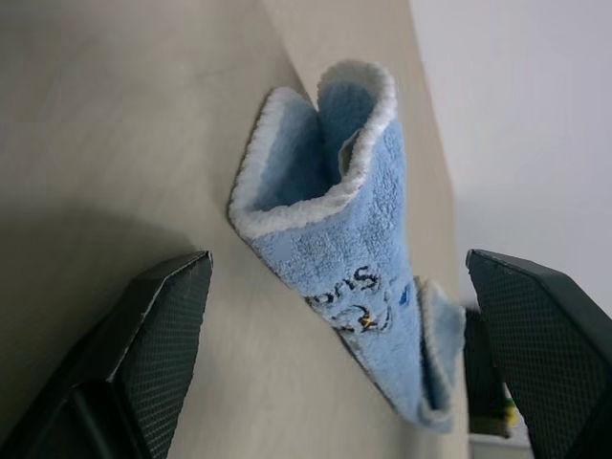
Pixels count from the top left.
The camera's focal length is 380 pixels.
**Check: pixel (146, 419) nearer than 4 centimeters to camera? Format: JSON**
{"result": false}

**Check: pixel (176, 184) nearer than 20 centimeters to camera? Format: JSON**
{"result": true}

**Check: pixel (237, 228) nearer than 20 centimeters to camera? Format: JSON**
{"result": true}

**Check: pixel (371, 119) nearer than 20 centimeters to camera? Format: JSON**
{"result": true}

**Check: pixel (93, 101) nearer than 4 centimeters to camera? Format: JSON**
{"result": false}

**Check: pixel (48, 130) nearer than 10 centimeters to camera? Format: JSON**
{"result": true}

